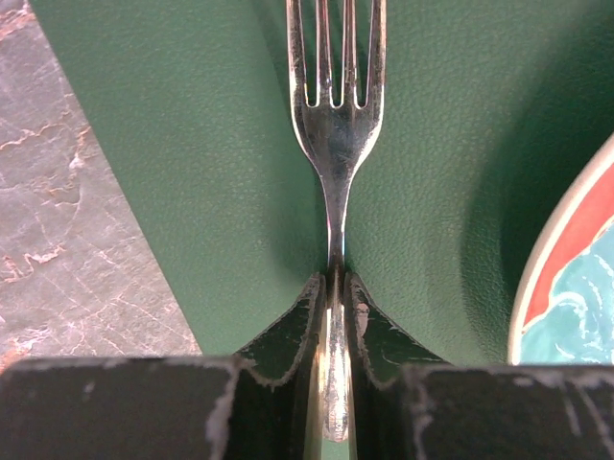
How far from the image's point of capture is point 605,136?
0.117m

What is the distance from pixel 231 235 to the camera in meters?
0.145

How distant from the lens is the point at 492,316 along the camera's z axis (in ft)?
0.498

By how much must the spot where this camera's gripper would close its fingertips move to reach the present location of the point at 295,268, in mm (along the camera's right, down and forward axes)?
(-14, -5, 0)

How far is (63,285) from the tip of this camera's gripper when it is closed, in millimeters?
103

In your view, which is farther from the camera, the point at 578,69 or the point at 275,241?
the point at 275,241

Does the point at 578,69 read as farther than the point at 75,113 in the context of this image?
No

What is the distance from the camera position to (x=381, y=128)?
0.401ft

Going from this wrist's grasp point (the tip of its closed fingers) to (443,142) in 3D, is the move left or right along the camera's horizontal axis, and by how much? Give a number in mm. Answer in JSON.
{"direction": "right", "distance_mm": 31}

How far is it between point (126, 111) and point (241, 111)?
35 mm

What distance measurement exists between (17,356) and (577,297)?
8.58 inches

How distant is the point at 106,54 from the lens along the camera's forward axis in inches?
4.76

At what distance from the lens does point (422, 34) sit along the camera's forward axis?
0.359 ft

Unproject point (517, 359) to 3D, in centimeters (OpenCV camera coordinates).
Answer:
(6.5, 4.0, 12.4)

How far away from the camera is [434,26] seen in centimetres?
10.8

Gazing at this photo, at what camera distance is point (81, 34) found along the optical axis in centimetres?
11.9

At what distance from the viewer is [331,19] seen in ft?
0.355

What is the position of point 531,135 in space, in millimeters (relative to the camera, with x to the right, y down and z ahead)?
(67, -28, 119)

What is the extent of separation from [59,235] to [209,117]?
73 mm

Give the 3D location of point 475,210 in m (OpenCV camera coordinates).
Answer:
(0.055, -0.006, 0.132)

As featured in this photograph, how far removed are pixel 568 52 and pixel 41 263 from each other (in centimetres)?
18.6

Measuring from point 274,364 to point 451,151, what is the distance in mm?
85

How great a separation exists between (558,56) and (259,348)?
4.29 inches

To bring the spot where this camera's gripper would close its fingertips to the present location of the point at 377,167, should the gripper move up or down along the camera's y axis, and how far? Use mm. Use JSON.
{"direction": "up", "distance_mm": 38}

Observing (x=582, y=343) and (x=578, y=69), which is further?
(x=582, y=343)
